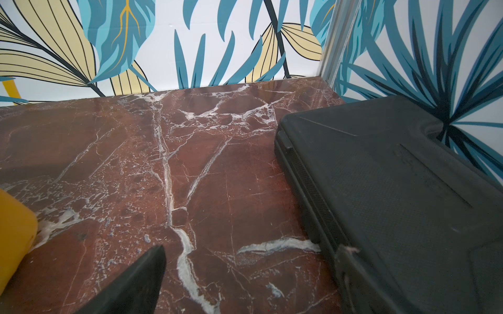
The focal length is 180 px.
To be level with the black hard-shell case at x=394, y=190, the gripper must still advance 59 millimetres.
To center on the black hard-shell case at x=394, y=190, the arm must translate right.
